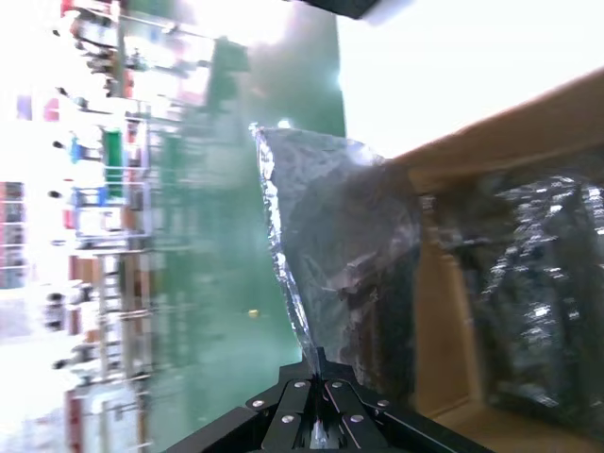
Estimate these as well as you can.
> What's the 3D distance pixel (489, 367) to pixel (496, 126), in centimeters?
About 25.6cm.
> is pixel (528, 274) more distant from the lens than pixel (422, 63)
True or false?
False.
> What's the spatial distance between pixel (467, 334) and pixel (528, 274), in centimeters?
About 9.7cm.
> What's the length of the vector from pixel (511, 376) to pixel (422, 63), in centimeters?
About 36.0cm.
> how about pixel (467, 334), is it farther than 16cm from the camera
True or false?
True.
